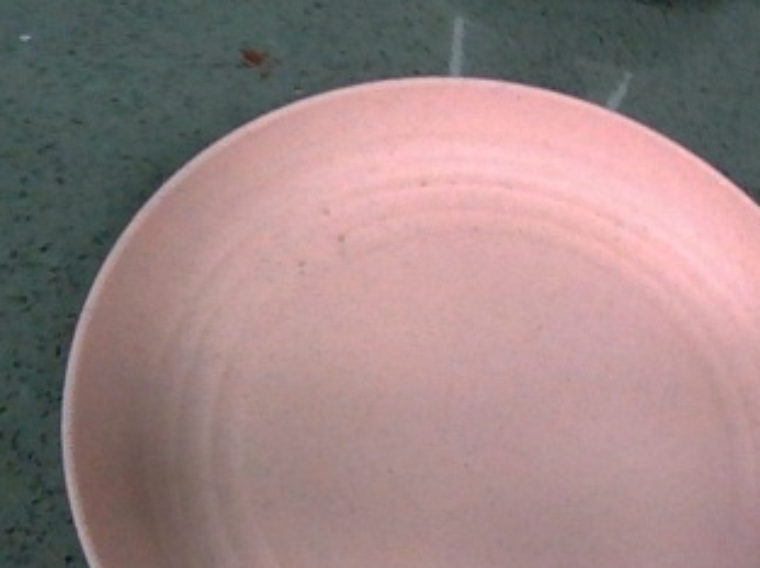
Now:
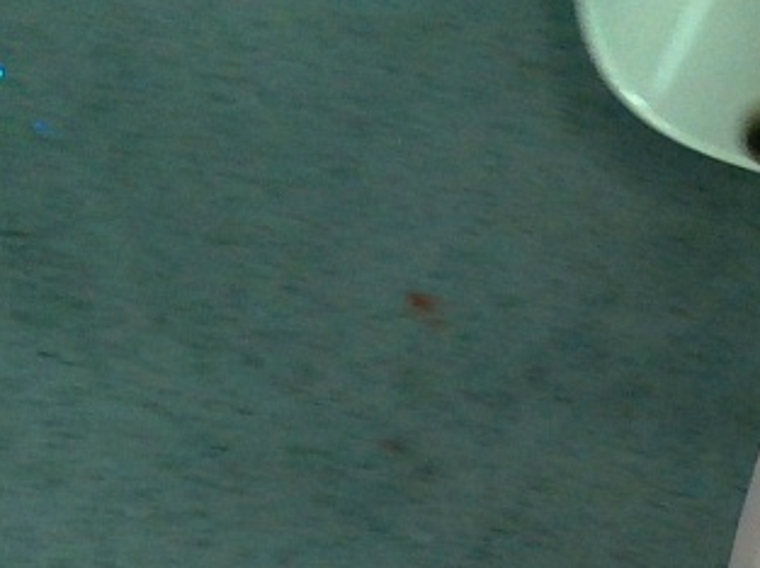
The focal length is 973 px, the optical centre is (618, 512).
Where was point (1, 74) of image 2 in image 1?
out of view
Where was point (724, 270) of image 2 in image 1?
[549, 60]
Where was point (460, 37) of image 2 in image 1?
out of view
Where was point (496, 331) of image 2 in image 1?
[323, 84]
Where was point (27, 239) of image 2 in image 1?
out of view
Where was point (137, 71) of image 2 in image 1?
out of view
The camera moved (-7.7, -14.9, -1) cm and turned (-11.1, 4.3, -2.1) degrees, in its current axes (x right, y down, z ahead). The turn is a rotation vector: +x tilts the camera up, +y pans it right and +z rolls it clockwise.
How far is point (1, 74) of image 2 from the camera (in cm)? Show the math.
In image 1: out of view, so can't triangulate
Depth ≈ 25.0 cm
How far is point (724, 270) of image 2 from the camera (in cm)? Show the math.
In image 1: (549, 60)
Lens distortion: small
Corrected for the turn = (549, 60) rotated by (11.1, -4.3, 2.1) degrees = (484, -205)
Shift in y = -205 − 270 = -475 px
Pixels from centre = -205 − 512 = -717 px
Depth = (focal length × move down − pixels from centre × move ahead) / shift = (973 × (-14.9) − (-717) × (-1)) / (-475) = (-14497.7 − 717) / (-475) = -15214.7 / (-475) = 32.0 cm
